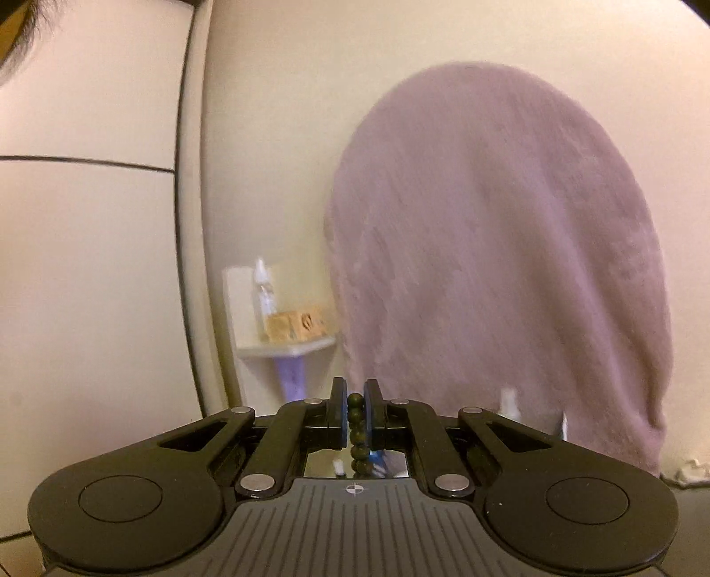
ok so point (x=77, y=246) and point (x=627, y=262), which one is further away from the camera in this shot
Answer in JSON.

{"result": "point (x=77, y=246)"}

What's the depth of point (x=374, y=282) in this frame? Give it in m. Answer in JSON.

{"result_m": 0.427}

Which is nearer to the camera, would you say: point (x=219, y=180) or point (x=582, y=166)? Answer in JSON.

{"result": "point (x=582, y=166)"}

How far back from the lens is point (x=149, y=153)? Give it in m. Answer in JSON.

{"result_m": 0.556}

